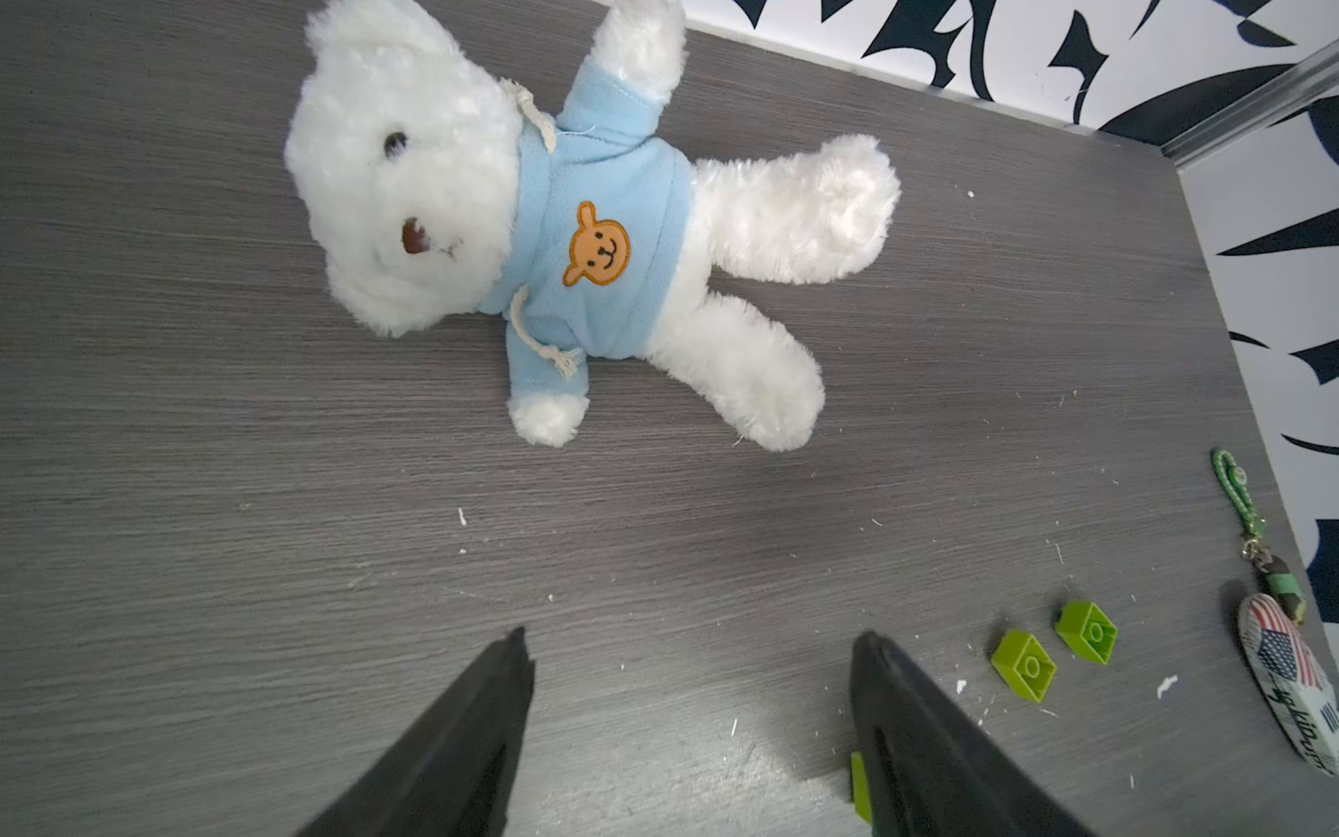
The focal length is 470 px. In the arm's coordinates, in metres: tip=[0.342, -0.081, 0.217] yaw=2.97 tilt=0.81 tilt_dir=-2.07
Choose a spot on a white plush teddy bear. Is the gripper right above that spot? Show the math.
White plush teddy bear: pixel (579, 232)
Where the gripper would land: (576, 590)
Offset right in the image ≈ -0.017 m
Offset up in the image ≈ 0.164 m
Image right, in the arm's axes = (cos(yaw), sin(yaw)) = (cos(2.97), sin(2.97)) = (-0.985, 0.171)
Image up, in the arm's axes = (-sin(yaw), cos(yaw)) = (-0.171, -0.985)
Move = offset right × image right + offset up × image up = -0.017 × (-0.985, 0.171) + 0.164 × (-0.171, -0.985) = (-0.011, -0.164) m
Target = tip + move = (0.342, -0.081) + (-0.011, -0.164) = (0.331, -0.245) m
Distance to move = √((-0.011)² + (-0.164)²) = 0.164 m
Lined up (within 0.02 m)? 0.164 ≥ 0.02, so no
